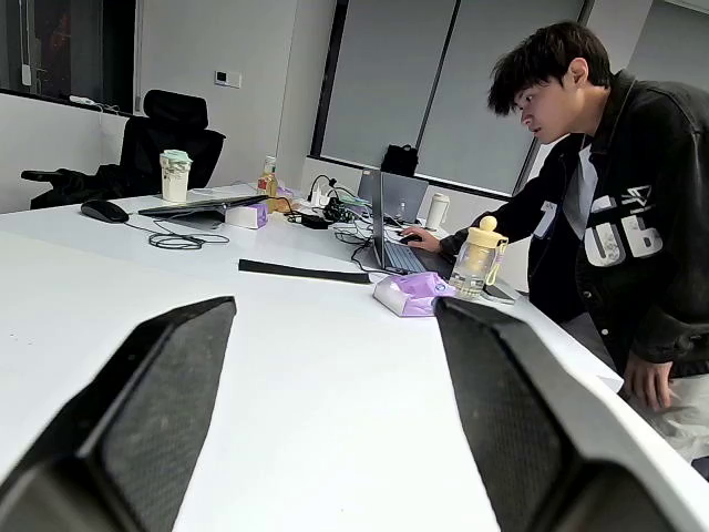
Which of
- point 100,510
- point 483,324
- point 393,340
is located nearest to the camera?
point 100,510

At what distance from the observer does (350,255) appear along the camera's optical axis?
0.895 m

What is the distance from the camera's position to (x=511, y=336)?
0.222 ft

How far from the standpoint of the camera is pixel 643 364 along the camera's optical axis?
0.662m

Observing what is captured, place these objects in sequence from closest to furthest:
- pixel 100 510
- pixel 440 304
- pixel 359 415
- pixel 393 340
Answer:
1. pixel 100 510
2. pixel 440 304
3. pixel 359 415
4. pixel 393 340

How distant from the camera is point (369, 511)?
0.803 ft

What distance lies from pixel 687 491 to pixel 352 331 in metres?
0.394

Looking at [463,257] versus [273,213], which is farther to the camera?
[273,213]

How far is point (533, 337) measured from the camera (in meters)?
0.068

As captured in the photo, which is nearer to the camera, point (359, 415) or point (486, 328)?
point (486, 328)

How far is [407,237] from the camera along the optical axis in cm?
115.3

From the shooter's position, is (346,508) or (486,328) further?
(346,508)

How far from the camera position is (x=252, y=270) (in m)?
0.632

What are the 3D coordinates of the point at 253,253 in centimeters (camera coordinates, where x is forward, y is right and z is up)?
(73.5, -20.8, 7.0)

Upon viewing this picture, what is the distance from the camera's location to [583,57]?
0.688 metres

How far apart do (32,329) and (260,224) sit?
662 millimetres

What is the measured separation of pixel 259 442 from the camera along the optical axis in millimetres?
281

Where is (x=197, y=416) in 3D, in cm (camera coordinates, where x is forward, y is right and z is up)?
(7.8, -3.5, -3.0)

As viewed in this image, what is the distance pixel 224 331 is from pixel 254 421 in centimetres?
23.9

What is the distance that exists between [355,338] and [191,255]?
37.8cm

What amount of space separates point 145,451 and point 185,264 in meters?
0.600

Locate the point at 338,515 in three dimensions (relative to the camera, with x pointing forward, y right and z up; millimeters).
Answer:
(238, -7, -162)

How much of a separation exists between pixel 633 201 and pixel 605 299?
20.4 cm
